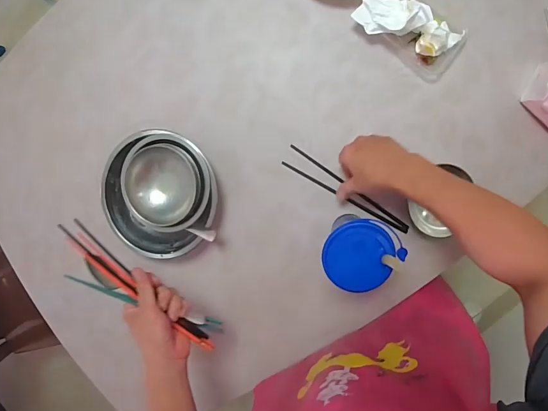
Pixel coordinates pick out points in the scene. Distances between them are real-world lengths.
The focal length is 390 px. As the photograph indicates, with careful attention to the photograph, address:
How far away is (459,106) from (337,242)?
338mm

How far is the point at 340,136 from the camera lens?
2.055 ft

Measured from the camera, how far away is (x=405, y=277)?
0.637 m

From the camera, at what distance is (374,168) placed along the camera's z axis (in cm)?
48.9

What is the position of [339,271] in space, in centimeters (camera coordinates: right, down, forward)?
(7.8, 8.1, 47.0)

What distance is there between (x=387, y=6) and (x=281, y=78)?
0.211 metres

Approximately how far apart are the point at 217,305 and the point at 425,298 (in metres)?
0.356

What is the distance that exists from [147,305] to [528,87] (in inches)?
27.46

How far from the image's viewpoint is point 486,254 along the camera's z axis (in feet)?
1.248

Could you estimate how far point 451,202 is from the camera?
425 millimetres

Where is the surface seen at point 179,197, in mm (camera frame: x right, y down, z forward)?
(-148, -10, 606)

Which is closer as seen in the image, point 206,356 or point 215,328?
point 215,328

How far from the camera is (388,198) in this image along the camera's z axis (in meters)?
0.623

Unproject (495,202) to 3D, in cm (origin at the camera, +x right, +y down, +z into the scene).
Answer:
(25.2, 0.2, 40.0)

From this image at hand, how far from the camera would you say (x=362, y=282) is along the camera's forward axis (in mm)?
466

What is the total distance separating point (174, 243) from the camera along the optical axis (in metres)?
0.641

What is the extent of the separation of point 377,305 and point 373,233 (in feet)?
0.847

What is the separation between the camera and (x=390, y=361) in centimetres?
42.3

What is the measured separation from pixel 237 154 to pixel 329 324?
33.2cm
